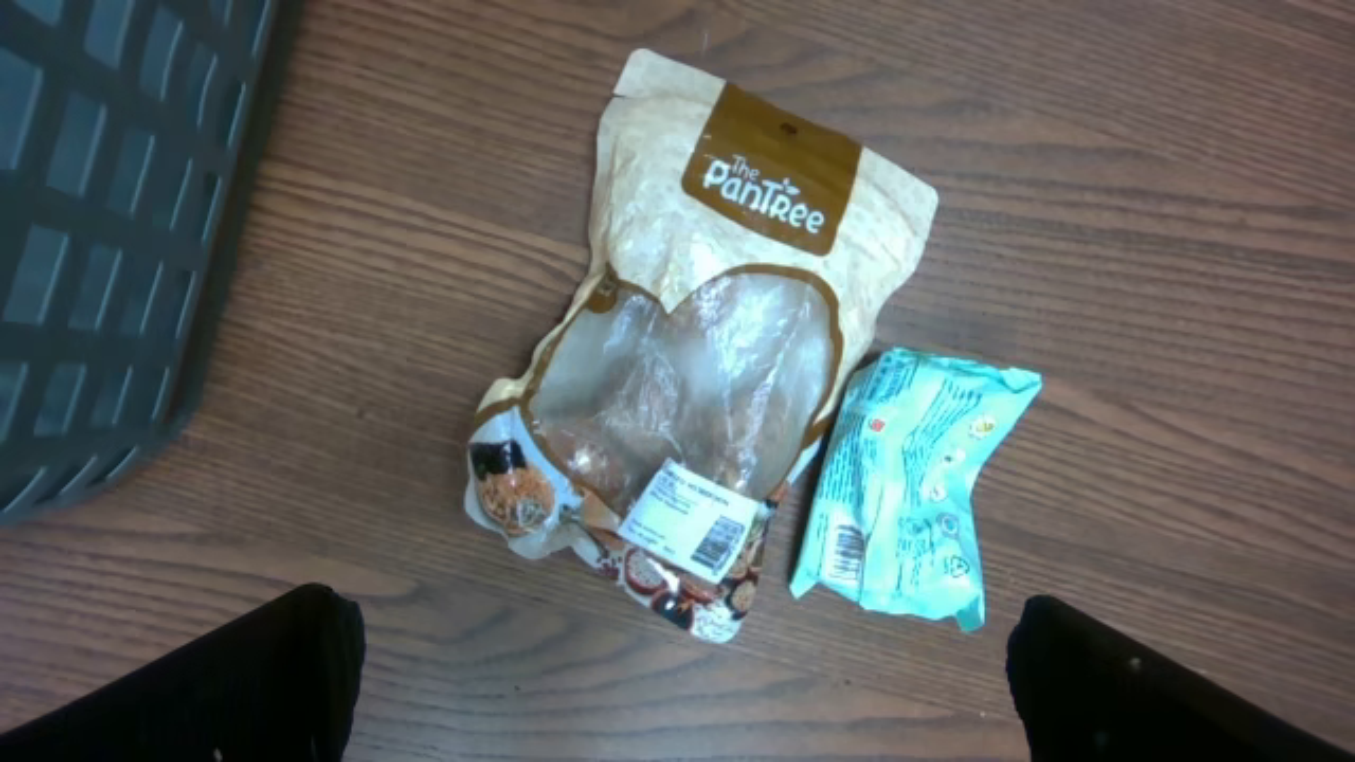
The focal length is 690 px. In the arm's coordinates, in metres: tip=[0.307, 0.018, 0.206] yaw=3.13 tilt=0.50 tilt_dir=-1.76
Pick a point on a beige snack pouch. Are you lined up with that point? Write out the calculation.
Beige snack pouch: at (642, 447)
Where the gripper would land: (634, 482)
Gap right in the picture: about 0.004 m
Gap up in the picture: about 0.014 m
Picture right, in the arm's axes = (cos(yaw), sin(yaw)) = (cos(3.13), sin(3.13)) = (-1.000, 0.012)
Picture up, in the arm's axes = (-sin(yaw), cos(yaw)) = (-0.012, -1.000)
Move = gap right * picture right + gap up * picture up = 0.004 * (-1.000, 0.012) + 0.014 * (-0.012, -1.000) = (-0.004, -0.014) m
Target = tip + move = (0.307, 0.018) + (-0.004, -0.014) = (0.303, 0.004) m
Distance to move = sqrt((-0.004)^2 + (-0.014)^2) = 0.015 m
Lined up (within 0.02 m)? 0.015 < 0.02, so yes
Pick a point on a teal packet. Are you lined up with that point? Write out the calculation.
Teal packet: at (934, 409)
Where the gripper would land: (634, 482)
Gap right in the picture: about 0.125 m
Gap up in the picture: about 0.029 m
Picture right, in the arm's axes = (cos(yaw), sin(yaw)) = (cos(3.13), sin(3.13)) = (-1.000, 0.012)
Picture up, in the arm's axes = (-sin(yaw), cos(yaw)) = (-0.012, -1.000)
Move = gap right * picture right + gap up * picture up = 0.125 * (-1.000, 0.012) + 0.029 * (-0.012, -1.000) = (-0.125, -0.028) m
Target = tip + move = (0.307, 0.018) + (-0.125, -0.028) = (0.182, -0.010) m
Distance to move = sqrt((-0.125)^2 + (-0.028)^2) = 0.128 m
Lined up (within 0.02 m)? 0.128 >= 0.02, so no
